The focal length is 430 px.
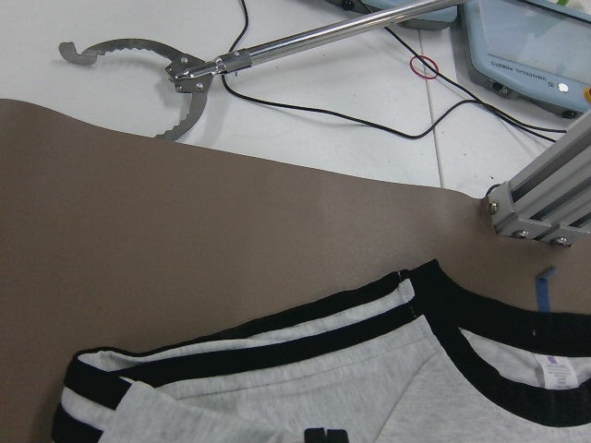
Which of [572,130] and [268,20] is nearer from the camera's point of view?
[572,130]

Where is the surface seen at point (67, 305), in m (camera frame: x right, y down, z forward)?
(-0.117, 0.042, 0.221)

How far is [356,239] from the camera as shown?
0.930 feet

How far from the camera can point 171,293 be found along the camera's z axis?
0.779ft

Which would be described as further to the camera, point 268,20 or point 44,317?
point 268,20

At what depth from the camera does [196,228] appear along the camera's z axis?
25.9 cm

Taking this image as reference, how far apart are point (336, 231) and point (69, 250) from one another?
0.158 m

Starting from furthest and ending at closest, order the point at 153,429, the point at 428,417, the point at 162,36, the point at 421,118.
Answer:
1. the point at 421,118
2. the point at 162,36
3. the point at 428,417
4. the point at 153,429

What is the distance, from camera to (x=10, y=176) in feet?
0.803

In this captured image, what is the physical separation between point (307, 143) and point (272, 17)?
200mm

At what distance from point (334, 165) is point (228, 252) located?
0.220 m

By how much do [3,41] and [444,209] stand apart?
0.447 meters

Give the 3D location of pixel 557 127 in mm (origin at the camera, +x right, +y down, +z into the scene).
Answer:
(347, -128, 568)

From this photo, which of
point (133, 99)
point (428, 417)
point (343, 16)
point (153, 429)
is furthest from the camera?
point (343, 16)

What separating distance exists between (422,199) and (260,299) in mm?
142

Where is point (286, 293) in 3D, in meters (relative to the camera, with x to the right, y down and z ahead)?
(-0.005, 0.041, 0.254)

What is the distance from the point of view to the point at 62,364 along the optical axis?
208 millimetres

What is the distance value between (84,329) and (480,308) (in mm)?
235

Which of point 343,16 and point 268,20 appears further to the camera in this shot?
point 343,16

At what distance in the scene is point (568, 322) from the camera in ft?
0.948

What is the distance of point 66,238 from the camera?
0.237 metres

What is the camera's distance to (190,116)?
40.8cm

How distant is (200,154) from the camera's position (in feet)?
0.934
